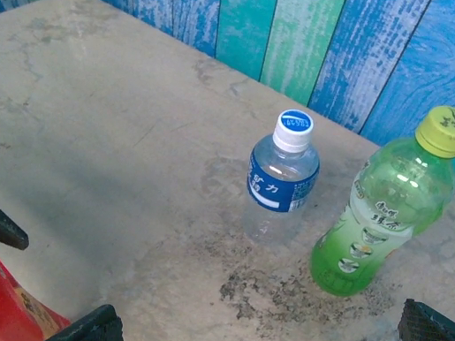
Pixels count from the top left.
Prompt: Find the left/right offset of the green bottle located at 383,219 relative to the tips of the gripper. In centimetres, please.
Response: Right 9 centimeters

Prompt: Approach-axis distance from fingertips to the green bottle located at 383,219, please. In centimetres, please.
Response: Approx. 15 centimeters

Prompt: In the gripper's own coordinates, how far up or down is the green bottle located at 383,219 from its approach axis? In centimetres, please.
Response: Down 5 centimeters

